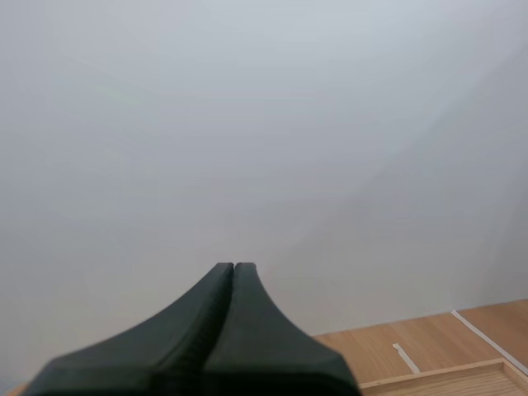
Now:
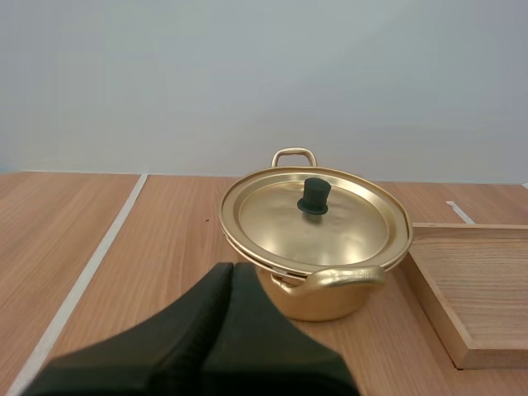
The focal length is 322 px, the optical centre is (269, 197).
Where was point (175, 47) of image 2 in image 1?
[164, 268]
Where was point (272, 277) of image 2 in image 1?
out of view
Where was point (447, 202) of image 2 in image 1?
[393, 346]
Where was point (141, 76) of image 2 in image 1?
[138, 291]
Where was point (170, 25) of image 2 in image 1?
[159, 255]
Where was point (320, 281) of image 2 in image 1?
out of view
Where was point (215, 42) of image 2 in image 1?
[194, 260]
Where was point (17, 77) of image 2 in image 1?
[38, 309]
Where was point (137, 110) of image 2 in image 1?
[135, 316]
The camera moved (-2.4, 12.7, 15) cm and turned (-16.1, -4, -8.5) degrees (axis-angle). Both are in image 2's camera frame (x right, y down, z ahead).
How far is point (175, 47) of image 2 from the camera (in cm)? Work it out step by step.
Same point in image 1: (164, 268)
Lens distortion: small
Corrected for the turn = (164, 268) rotated by (16.1, 4, 8.5) degrees = (187, 162)
Parallax in y = 162 - 47 = 115 px
Pixels from centre = 162 - 197 = -35 px
Depth = (focal length * move down - pixels from centre * move ahead) / parallax = (322 * 12.7 - (-35) * 15) / 115 = (4089.4 - (-525)) / 115 = 4614.4 / 115 = 40.1 cm
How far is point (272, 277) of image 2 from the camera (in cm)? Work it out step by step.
Same point in image 1: out of view, so can't triangulate
Estimated depth: about 23.4 cm
